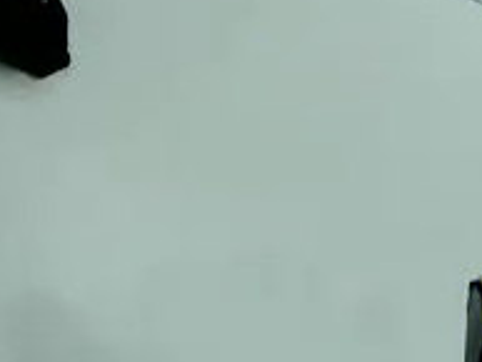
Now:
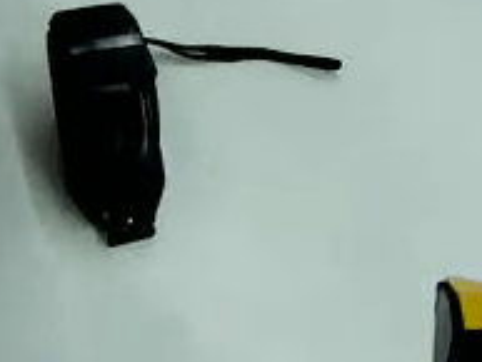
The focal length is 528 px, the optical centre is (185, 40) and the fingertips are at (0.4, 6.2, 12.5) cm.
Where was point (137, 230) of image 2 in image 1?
[57, 62]
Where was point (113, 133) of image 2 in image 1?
out of view
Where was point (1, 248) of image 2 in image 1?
out of view
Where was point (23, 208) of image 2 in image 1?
out of view
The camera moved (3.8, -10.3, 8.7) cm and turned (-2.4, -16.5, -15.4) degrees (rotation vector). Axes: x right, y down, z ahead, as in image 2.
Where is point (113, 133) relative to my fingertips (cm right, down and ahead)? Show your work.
In image 1: out of view, so can't triangulate
Depth by eye ≈ 22.3 cm
Right of the camera = (x − centre x) × depth ÷ focal length = (113 − 185) × 22.3 ÷ 528 = -3.0 cm
Down from the camera = (y − centre y) × depth ÷ focal length = (133 − 40) × 22.3 ÷ 528 = 3.9 cm
Offset = (right, down, depth) − fingertips = (-3.0, 3.9, 22.3) − (0.4, 6.2, 12.5) = (-3.4, -2.3, 9.8) cm
If I closed now, would that point be between the fingertips? no
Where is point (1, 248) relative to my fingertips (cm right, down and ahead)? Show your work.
In image 1: out of view, so can't triangulate
Depth by eye ≈ 23.4 cm
Right of the camera ≈ -9.0 cm
Down from the camera ≈ 10.2 cm
Offset = (right, down, depth) − fingertips = (-9.0, 10.2, 23.4) − (0.4, 6.2, 12.5) = (-9.4, 4.0, 10.9) cm
If I closed now, would that point be between the fingertips? no
